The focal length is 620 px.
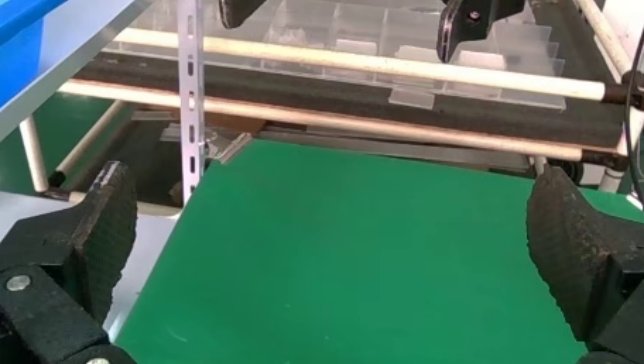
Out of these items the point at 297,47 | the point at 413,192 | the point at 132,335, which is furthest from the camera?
the point at 297,47

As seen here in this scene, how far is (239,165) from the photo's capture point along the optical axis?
81.1cm

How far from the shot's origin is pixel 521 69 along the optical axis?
107.0cm

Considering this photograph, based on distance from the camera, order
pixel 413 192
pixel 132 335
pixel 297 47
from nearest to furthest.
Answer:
pixel 132 335, pixel 413 192, pixel 297 47

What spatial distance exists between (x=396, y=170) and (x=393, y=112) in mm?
231

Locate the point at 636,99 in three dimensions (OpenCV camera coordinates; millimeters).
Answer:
(472, -125, 931)

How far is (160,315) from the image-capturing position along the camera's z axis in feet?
1.973

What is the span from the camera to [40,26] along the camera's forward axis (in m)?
0.347

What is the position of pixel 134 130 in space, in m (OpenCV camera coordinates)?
(-0.545, -0.151, 1.765)

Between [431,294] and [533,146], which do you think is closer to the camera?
[431,294]

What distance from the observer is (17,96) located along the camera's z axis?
33.9cm

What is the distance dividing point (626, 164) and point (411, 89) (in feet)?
1.184

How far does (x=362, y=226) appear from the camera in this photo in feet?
2.411

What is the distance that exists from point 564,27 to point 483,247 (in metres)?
0.734

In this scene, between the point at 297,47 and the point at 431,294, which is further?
the point at 297,47

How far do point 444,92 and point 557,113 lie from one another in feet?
0.614

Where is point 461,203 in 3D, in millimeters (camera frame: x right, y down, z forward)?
(175, 27, 785)

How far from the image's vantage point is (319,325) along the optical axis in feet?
1.997

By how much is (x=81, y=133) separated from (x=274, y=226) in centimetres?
163.3

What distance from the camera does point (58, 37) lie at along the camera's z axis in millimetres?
411

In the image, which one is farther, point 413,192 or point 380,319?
point 413,192

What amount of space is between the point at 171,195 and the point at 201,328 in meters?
1.031

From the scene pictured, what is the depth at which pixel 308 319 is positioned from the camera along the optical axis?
61.2cm
